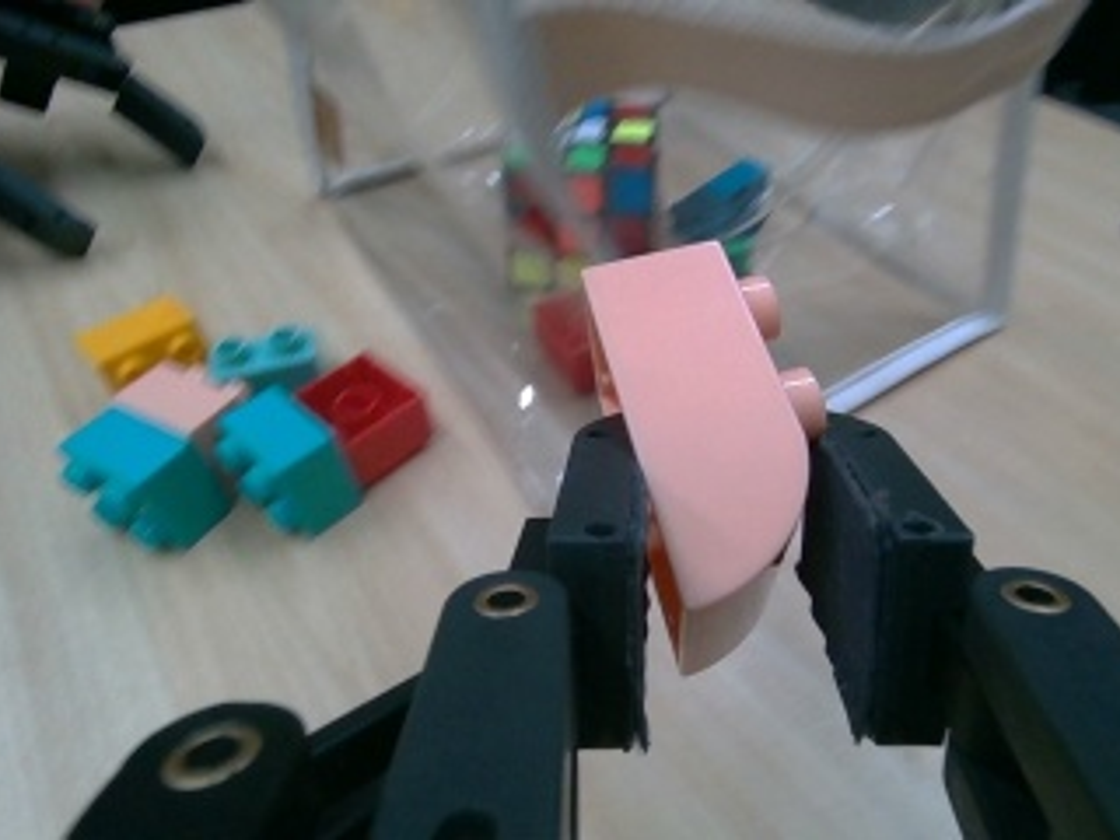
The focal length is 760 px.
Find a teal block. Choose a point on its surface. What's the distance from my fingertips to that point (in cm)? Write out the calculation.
Where the fingertips would meet: pixel (724, 478), depth ~ 11.2 cm
Teal block: pixel (138, 463), depth ~ 20.5 cm
Forward = object depth - fingertip depth = 20.5 - 11.2 = 9.3 cm
Right of the fingertips ~ -15.1 cm
Down from the fingertips ~ 0.3 cm
Distance = sqrt(forward**2 + right**2 + down**2) = sqrt(9.3**2 + (-15.1)**2 + 0.3**2) = 17.7 cm
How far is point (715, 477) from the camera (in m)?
0.092
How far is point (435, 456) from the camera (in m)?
0.251
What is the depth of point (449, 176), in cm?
37.5
